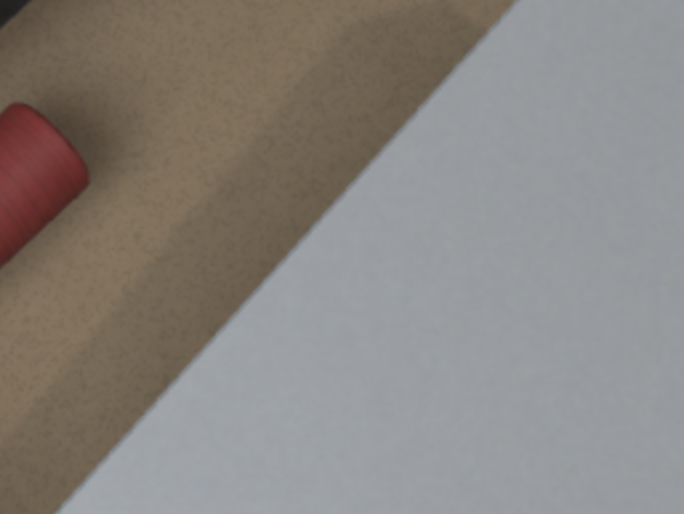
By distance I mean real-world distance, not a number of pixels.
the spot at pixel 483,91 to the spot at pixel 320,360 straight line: 6.5 cm
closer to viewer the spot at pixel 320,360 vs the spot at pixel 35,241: the spot at pixel 320,360
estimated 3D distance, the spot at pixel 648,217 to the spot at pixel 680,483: 5.4 cm
